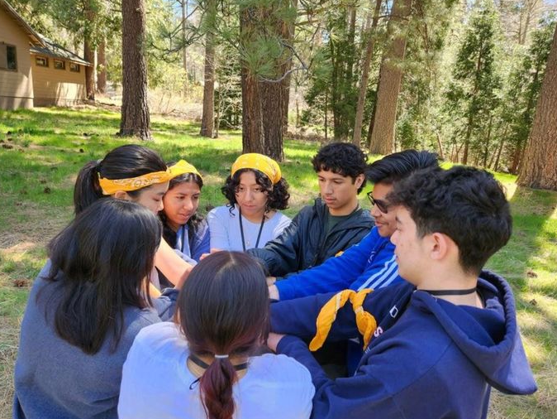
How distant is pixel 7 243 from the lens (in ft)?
15.0

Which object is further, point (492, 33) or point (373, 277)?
point (492, 33)

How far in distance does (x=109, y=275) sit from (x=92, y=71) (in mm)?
26107

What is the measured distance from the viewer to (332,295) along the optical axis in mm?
1572

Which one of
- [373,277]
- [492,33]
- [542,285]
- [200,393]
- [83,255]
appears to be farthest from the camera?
[492,33]

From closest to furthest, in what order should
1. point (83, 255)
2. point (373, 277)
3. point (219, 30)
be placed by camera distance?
point (83, 255)
point (373, 277)
point (219, 30)

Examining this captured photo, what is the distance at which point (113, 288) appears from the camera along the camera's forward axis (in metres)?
1.33

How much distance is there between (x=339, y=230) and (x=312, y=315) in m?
0.78

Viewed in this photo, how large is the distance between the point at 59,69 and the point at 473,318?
2437cm

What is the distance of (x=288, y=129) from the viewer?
21.9m

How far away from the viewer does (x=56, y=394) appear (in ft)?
4.40

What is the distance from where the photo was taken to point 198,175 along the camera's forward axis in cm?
260

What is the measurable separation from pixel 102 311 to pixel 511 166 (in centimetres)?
1997

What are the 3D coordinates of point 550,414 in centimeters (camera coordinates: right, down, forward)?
(176, 132, 281)

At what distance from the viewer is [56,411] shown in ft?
4.56

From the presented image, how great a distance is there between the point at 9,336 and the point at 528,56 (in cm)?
1737

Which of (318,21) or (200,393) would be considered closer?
(200,393)

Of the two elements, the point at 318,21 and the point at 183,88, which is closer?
the point at 318,21

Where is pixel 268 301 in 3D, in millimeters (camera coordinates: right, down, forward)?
(-26, 250, 1173)

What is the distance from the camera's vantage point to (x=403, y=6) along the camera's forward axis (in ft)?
33.0

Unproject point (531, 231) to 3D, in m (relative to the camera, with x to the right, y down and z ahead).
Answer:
(3.80, 0.33, 6.51)

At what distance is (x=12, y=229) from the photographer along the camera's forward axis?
16.1 ft

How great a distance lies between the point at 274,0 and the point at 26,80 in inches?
712
